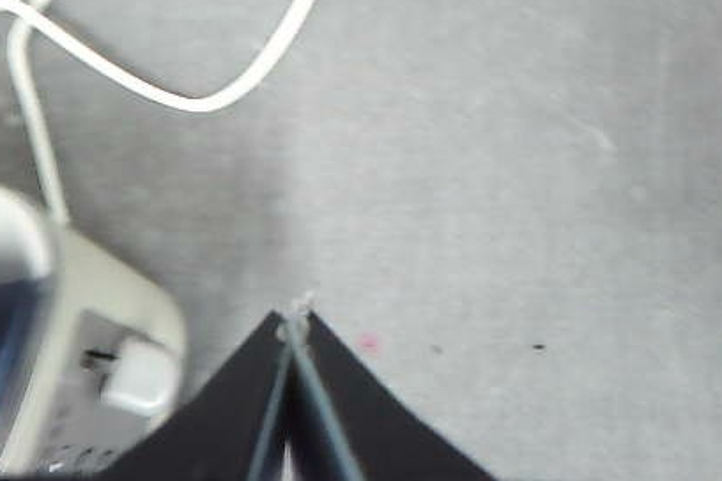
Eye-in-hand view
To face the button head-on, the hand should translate 2 inches left and 4 inches down.
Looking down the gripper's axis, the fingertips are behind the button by 5 inches.
